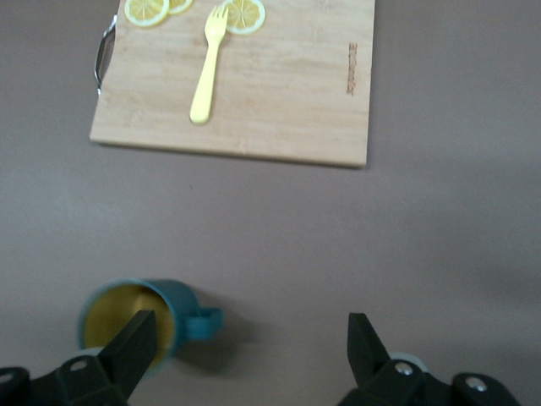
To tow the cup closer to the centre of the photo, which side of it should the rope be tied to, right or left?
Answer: Right.
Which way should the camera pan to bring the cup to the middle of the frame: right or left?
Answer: Left.
